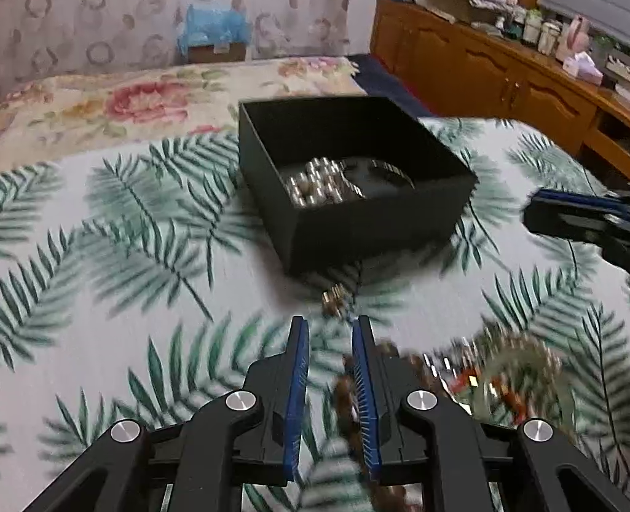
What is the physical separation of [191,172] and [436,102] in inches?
68.96

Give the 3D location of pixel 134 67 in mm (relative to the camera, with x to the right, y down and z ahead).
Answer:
(-983, -990, 1685)

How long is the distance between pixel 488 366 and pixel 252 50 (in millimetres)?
2128

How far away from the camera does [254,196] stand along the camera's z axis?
0.868ft

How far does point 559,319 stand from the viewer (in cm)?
22.3

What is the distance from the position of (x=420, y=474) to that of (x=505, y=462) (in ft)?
0.06

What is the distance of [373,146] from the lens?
32.1 centimetres

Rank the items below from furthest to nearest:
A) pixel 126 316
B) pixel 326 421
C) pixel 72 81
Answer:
pixel 72 81 → pixel 126 316 → pixel 326 421

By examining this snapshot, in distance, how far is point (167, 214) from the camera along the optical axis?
0.825ft

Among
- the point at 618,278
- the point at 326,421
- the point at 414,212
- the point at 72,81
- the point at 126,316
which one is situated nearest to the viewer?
the point at 326,421

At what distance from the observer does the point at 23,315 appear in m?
0.18

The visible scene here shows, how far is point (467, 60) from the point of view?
146.1 cm

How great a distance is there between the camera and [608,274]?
26.1 cm

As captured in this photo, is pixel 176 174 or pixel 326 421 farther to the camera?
pixel 176 174

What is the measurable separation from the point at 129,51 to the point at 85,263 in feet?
6.40

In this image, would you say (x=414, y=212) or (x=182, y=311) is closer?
(x=182, y=311)

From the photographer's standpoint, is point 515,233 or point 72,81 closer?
point 515,233

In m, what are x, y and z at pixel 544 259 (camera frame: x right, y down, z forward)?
(0.184, 0.005, 0.264)

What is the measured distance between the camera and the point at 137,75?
111.9 cm

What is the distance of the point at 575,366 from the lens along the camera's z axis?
196 millimetres

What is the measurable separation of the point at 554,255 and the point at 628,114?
116.7 cm

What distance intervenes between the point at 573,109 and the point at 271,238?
135.5 centimetres

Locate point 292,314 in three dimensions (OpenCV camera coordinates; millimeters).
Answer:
(-13, 33, 209)
